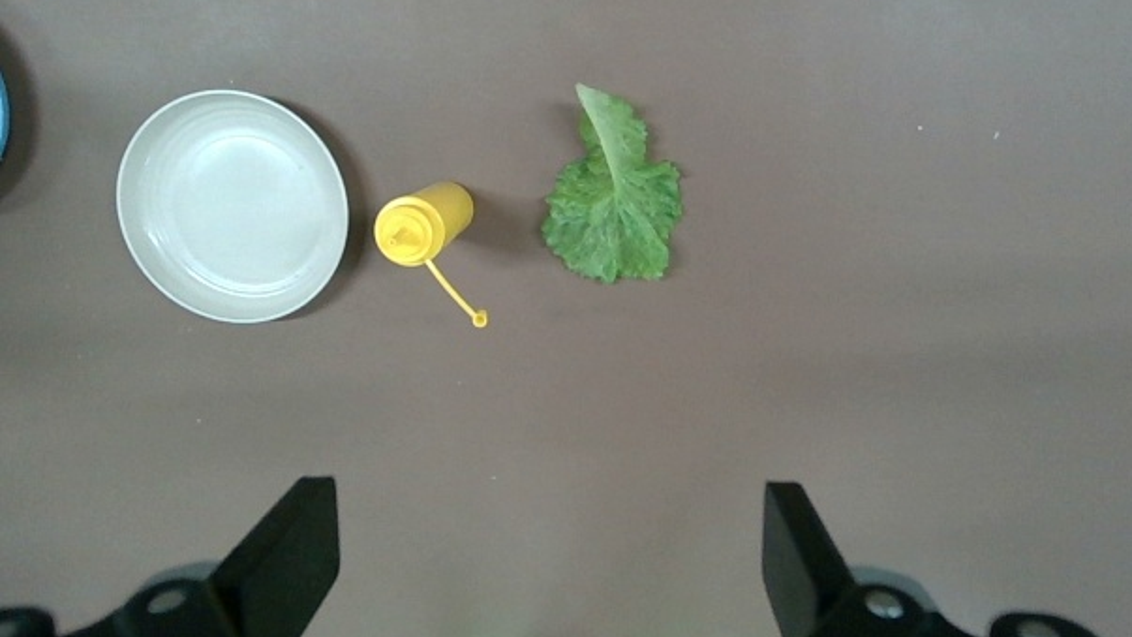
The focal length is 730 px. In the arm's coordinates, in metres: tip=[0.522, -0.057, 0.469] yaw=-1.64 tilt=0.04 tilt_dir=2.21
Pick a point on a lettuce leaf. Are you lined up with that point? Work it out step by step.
Lettuce leaf: pixel (614, 198)
Where the gripper would land: (605, 227)
Error right in the picture ≈ 0.008 m
Error up in the picture ≈ 0.026 m
Picture right, in the arm's axes = (cos(yaw), sin(yaw)) = (cos(-1.64), sin(-1.64)) = (-0.069, -0.998)
Picture up, in the arm's axes = (-sin(yaw), cos(yaw)) = (0.998, -0.069)
Move = error right × picture right + error up × picture up = 0.008 × (-0.069, -0.998) + 0.026 × (0.998, -0.069) = (0.025, -0.010) m
Target = tip + move = (0.522, -0.057) + (0.025, -0.010) = (0.547, -0.067) m
Length of the move = √(0.025² + (-0.010)²) = 0.027 m
Lined up (within 0.02 m)? 0.027 ≥ 0.02, so no
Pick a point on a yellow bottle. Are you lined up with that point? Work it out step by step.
Yellow bottle: pixel (423, 226)
Where the gripper would land: (605, 227)
Error right in the picture ≈ -0.118 m
Error up in the picture ≈ 0.019 m
Picture right, in the arm's axes = (cos(yaw), sin(yaw)) = (cos(-1.64), sin(-1.64)) = (-0.069, -0.998)
Picture up, in the arm's axes = (-sin(yaw), cos(yaw)) = (0.998, -0.069)
Move = error right × picture right + error up × picture up = -0.118 × (-0.069, -0.998) + 0.019 × (0.998, -0.069) = (0.027, 0.116) m
Target = tip + move = (0.522, -0.057) + (0.027, 0.116) = (0.549, 0.059) m
Length of the move = √(0.027² + 0.116²) = 0.119 m
Lined up (within 0.02 m)? 0.119 ≥ 0.02, so no
